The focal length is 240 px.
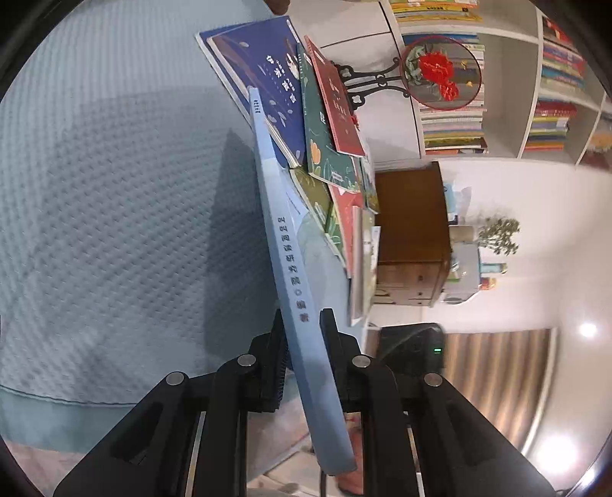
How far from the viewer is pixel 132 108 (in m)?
0.089

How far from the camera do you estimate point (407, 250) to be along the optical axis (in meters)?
0.662

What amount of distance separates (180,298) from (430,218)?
716mm

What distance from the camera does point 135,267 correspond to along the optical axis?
0.339 feet

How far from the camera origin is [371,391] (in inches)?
2.46

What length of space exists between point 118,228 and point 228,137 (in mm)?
110

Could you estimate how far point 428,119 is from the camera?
56.3cm

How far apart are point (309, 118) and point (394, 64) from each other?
356 millimetres

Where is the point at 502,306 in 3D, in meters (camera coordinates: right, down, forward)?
(1.534, 0.397, 1.296)

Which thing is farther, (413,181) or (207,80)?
(413,181)

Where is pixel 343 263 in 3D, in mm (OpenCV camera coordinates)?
(65, 13, 377)

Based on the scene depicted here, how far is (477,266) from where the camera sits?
105.2 centimetres

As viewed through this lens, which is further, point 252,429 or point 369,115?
point 369,115

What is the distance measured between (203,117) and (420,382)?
197mm

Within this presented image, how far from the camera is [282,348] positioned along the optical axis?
92mm

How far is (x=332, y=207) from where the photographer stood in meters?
0.330

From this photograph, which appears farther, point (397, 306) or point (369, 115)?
point (397, 306)

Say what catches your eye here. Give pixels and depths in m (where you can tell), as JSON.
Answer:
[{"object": "dark blue book", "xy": [264, 75], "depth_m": 0.186}, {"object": "brown wooden cabinet", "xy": [414, 218], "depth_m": 0.680}, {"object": "round red-flower fan ornament", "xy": [440, 72]}, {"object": "thin light-blue book", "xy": [290, 244]}, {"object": "green book", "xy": [321, 127], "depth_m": 0.286}, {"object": "pale textured cloth", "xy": [115, 192], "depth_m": 0.090}]
